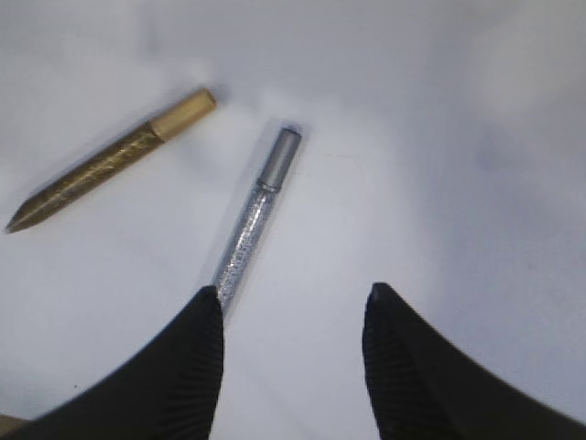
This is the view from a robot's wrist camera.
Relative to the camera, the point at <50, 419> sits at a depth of 2.5 inches.
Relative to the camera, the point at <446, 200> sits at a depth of 9.6 inches.
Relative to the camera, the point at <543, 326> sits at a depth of 10.3 inches.
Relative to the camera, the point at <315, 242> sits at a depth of 9.9 inches.
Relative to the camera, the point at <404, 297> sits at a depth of 10.2 inches.
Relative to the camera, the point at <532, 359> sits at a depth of 10.5 inches.
